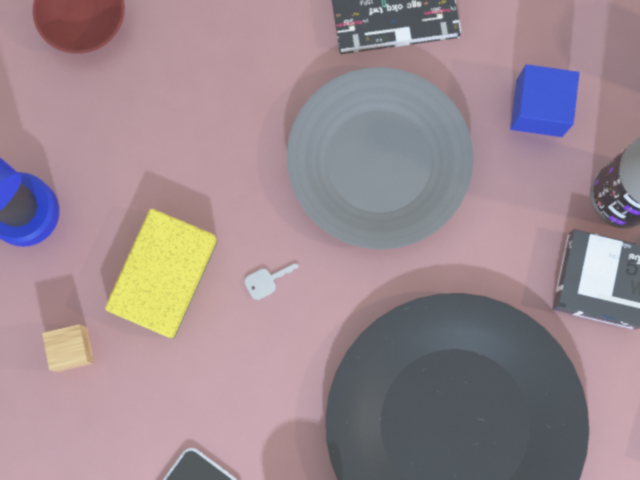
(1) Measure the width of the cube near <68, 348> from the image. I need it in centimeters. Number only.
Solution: 4.2
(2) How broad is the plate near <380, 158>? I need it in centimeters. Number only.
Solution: 18.5
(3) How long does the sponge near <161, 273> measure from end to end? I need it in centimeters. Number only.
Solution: 10.8
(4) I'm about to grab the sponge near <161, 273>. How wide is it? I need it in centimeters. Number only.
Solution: 7.4
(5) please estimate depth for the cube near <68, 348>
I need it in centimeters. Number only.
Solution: 108.1
